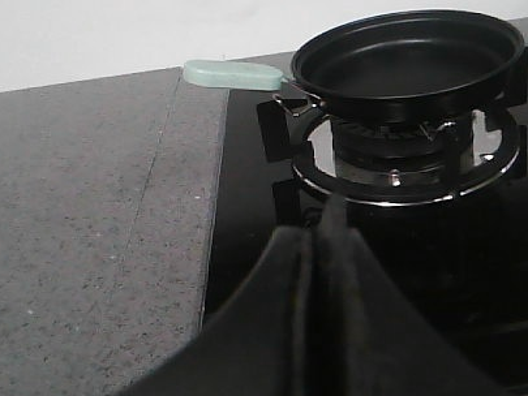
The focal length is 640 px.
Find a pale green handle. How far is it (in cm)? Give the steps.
Pixel: (231, 74)
Edges: (183, 71), (283, 78)
Apparent size = sqrt((283 - 183)^2 + (78 - 71)^2) = 100 px
Physical size: about 6.4 cm
Distance from the camera = focal length * physical size / apparent size = 640 * 6.4 / 100 = 41.0 cm
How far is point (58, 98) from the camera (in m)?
0.713
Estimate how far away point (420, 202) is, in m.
0.433
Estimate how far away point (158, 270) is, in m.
0.416
